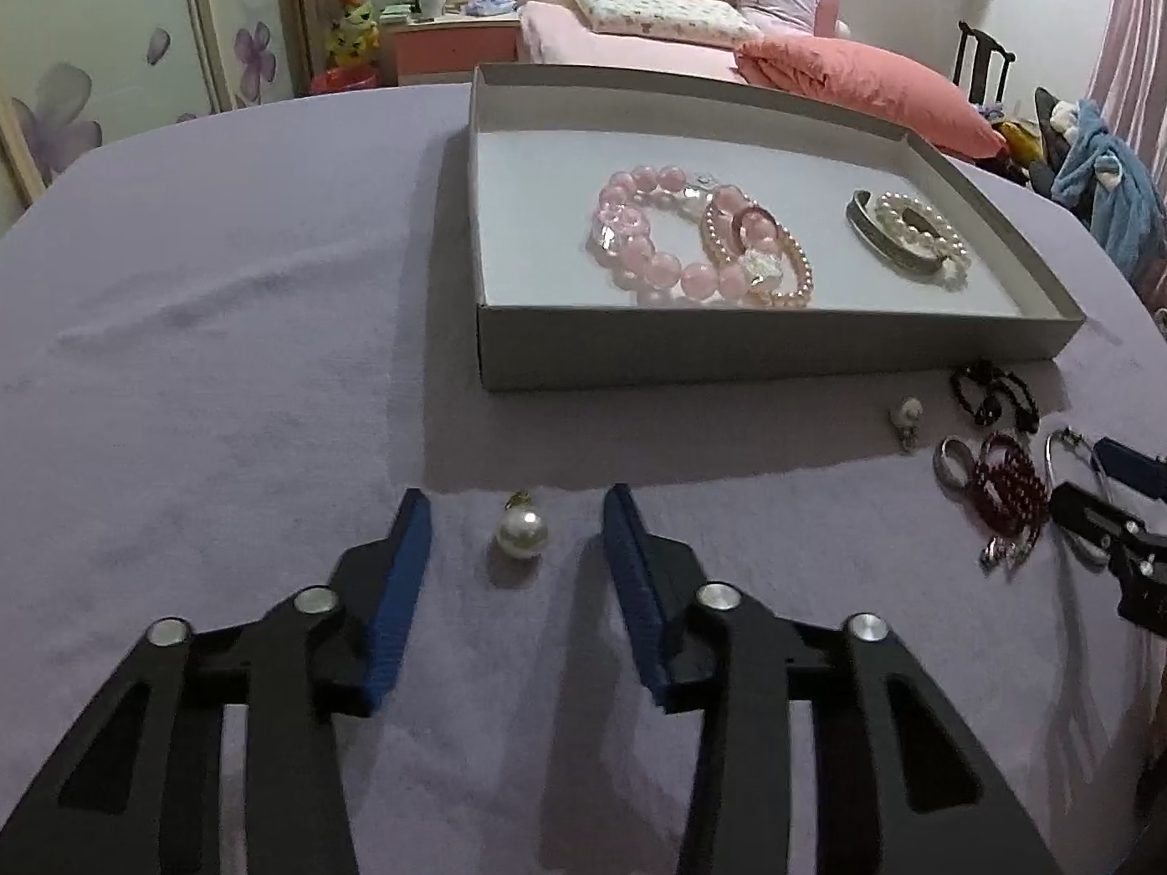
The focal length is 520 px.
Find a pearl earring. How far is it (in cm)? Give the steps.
Location: (520, 535)
Opposite edges: (513, 558), (532, 504)
Apparent size = √((532 − 513)² + (558 − 504)²) = 57 px
True size ≈ 1.4 cm
Distance = focal length × true size / apparent size = 520 × 1.4 / 57 = 12.8 cm
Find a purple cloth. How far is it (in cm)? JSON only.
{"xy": [200, 373], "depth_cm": 15.2}
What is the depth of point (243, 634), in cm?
6.8
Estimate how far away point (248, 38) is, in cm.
119.8
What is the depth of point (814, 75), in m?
0.93
